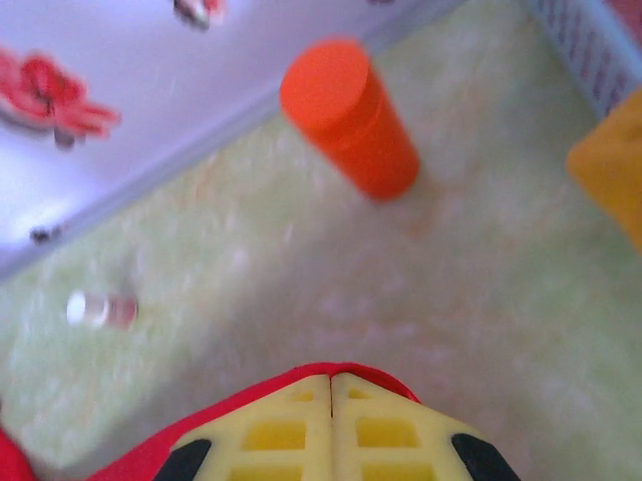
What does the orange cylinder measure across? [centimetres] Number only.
4.5
